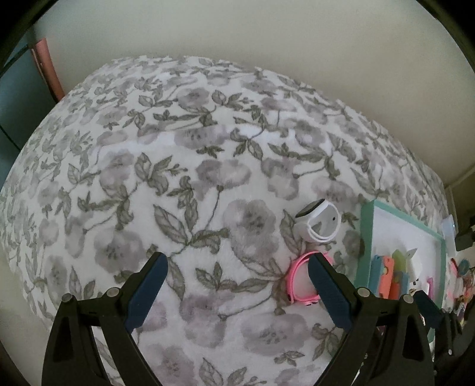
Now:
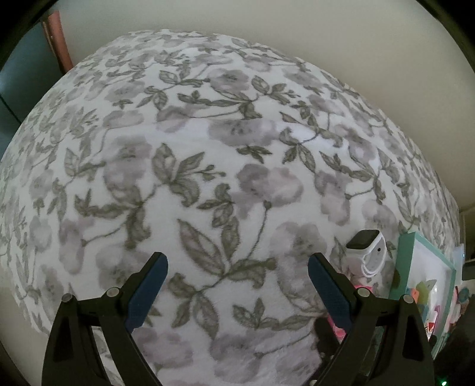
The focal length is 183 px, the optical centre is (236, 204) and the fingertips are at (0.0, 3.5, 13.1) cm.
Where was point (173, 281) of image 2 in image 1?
[149, 251]
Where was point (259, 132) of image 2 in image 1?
[213, 135]
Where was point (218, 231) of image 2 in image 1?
[182, 210]
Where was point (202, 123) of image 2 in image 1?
[169, 134]
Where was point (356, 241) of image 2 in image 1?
[304, 211]
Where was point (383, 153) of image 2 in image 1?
[335, 136]
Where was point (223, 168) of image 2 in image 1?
[186, 165]
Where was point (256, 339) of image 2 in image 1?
[218, 300]
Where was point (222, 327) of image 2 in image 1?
[187, 287]
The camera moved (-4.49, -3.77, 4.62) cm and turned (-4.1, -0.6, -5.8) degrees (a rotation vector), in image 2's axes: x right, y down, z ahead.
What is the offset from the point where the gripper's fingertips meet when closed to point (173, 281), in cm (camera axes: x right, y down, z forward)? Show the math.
Match in image 1: (149, 251)
Lens distortion: noticeable, but triangulation still works here
Corrected for the turn = (149, 251) rotated by (4.1, 0.6, 5.8) degrees = (149, 228)
Parallax in y = 228 - 281 = -53 px
Pixels from centre = 228 - 204 = 24 px
Depth = (focal length * move down - pixels from centre * move ahead) / parallax = (183 * (-3.77) - 24 * 4.62) / (-53) = (-689.91 - 110.88) / (-53) = -800.79 / (-53) = 15.1 cm
Right of the camera ≈ -5.8 cm
Down from the camera ≈ 7.2 cm
Offset = (right, down, depth) - fingertips = (-5.8, 7.2, 15.1) - (0.0, 3.5, 13.1) = (-5.8, 3.7, 2.0) cm
Is that point where the fingertips would close? no
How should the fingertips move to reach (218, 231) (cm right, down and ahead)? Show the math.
Match in image 1: (182, 210)
Lens distortion: small
Corrected for the turn = (182, 210) rotated by (4.1, 0.6, 5.8) degrees = (184, 192)
Parallax in y = 192 - 231 = -39 px
Pixels from centre = 192 - 204 = -12 px
Depth = (focal length * move down - pixels from centre * move ahead) / parallax = (183 * (-3.77) - (-12) * 4.62) / (-39) = (-689.91 - (-55.44)) / (-39) = -634.47 / (-39) = 16.3 cm
Right of the camera = (x - centre x) * depth / focal length = (218 - 236) * 16.3 / 183 = -1.6 cm
Down from the camera = (y - centre y) * depth / focal length = (231 - 204) * 16.3 / 183 = 2.4 cm
Offset = (right, down, depth) - fingertips = (-1.6, 2.4, 16.3) - (0.0, 3.5, 13.1) = (-1.6, -1.1, 3.2) cm
Is that point where the fingertips would close? no
